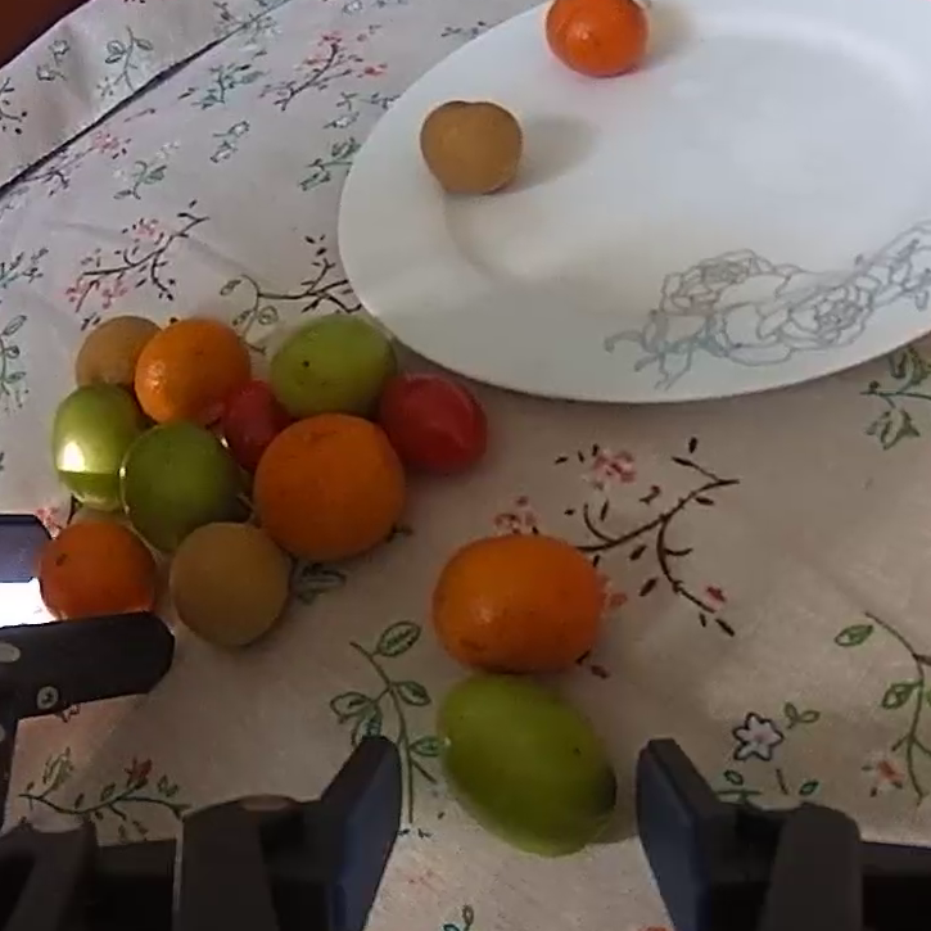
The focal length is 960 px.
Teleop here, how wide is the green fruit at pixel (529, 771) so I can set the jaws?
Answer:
23 mm
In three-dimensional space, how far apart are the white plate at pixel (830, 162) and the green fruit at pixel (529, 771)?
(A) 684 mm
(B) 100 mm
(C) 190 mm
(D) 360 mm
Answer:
(C)
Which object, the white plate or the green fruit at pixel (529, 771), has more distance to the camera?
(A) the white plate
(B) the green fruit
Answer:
(A)
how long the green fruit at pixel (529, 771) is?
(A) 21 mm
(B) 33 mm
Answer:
(B)
